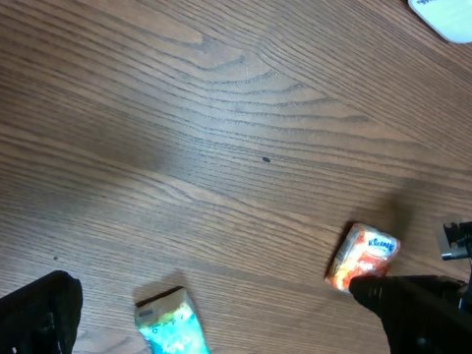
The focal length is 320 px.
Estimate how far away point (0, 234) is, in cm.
25.2
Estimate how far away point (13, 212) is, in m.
0.251
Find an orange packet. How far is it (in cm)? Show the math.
Pixel: (369, 249)
Opposite edges: (339, 249), (385, 273)
Size in the image = sqrt((385 - 339)**2 + (273 - 249)**2) = 52 px
Real size ~ 5.5 cm
Depth = focal length * real size / size in the image = 320 * 5.5 / 52 = 33.8 cm
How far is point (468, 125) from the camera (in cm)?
36.7
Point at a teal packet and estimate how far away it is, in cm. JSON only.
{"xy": [165, 319], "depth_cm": 27.9}
